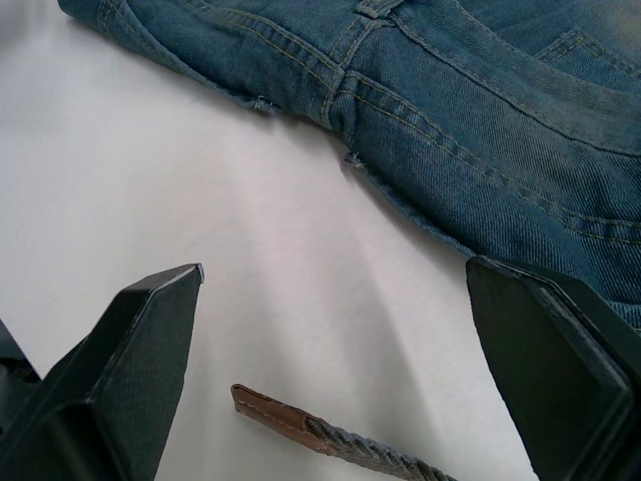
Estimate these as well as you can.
Prompt: What is the distance between the camera and the surface at (190, 21)?
A. 19 inches B. 88 inches C. 41 inches D. 9 inches
Response: D

Prompt: dist the surface at (508, 111) to the surface at (441, 231)?
A. 1 inch B. 3 inches
Response: B

Prompt: How much is the distance from the surface at (377, 465) to the surface at (599, 276)?
A. 4 inches B. 2 inches
Response: A

Prompt: Is the gap between the camera and the surface at (599, 276) smaller than 10 inches?
A. Yes B. No
Response: A

